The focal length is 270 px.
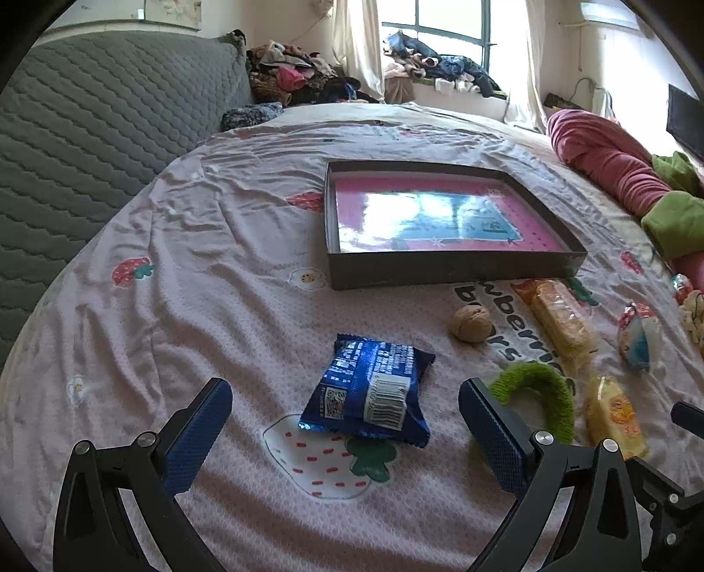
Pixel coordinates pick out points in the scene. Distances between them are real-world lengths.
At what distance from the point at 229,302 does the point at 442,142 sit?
0.602 meters

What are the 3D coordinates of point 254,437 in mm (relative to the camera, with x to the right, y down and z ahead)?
(-53, 77, 135)

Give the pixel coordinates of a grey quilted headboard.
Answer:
[88,132]

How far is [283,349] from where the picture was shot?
0.598ft

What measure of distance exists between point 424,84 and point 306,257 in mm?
2727

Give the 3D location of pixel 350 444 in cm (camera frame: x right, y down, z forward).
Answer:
(0.1, 7.9, 13.7)

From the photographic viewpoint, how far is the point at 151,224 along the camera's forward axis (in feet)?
1.024

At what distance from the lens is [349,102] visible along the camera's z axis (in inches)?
56.73

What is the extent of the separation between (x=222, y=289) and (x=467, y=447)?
224 millimetres

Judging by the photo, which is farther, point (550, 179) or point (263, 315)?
point (550, 179)

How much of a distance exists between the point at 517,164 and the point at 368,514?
690 mm

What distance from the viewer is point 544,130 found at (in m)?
1.719

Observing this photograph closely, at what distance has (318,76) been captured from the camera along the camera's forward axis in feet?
4.299

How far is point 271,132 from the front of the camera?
633 millimetres

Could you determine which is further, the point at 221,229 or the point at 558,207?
the point at 558,207

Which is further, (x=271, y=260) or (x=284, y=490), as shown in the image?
(x=271, y=260)

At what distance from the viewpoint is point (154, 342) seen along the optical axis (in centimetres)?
17.7

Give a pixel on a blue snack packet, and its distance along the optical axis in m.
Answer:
(374,396), 0.136 m

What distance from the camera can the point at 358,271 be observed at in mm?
223
